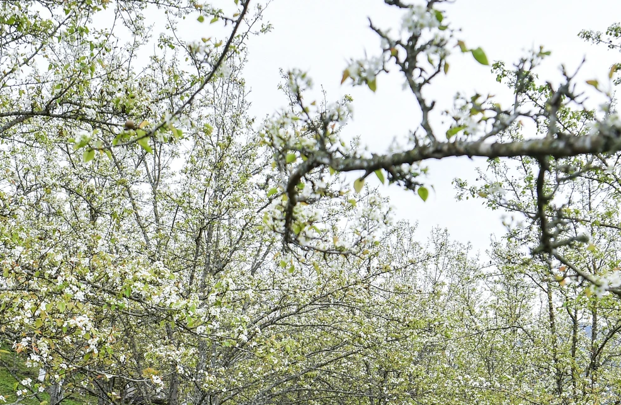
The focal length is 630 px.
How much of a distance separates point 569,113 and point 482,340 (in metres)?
14.2

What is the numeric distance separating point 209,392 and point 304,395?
13.3 ft

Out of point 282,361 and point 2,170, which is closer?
point 282,361

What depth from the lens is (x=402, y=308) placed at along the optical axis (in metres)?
16.7

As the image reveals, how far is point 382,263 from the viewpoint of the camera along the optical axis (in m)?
14.3

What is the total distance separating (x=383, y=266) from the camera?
14.2m

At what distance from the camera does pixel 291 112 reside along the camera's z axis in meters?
4.20

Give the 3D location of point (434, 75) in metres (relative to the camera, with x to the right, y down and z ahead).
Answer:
(0.68, -0.69, 3.43)

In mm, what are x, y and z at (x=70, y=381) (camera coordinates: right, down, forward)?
(-7139, 5507, 20384)

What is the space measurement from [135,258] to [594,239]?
11.3 meters

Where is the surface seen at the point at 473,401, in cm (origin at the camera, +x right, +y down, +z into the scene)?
(457, 560, 1687)

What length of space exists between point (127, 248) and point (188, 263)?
172 cm

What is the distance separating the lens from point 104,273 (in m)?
9.40

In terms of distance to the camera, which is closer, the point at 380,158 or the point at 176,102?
the point at 380,158

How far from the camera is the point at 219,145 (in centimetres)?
1527

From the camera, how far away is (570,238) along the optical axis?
10.1ft

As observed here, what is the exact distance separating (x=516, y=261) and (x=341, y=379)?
23.6ft

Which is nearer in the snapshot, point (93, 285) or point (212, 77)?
point (212, 77)

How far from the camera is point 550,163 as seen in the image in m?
3.03

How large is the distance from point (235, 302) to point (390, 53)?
11960 mm

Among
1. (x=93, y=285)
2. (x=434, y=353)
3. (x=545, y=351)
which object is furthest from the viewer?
(x=434, y=353)

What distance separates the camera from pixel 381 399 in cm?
1441

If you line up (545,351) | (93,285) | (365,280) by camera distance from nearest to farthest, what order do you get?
(93,285)
(365,280)
(545,351)
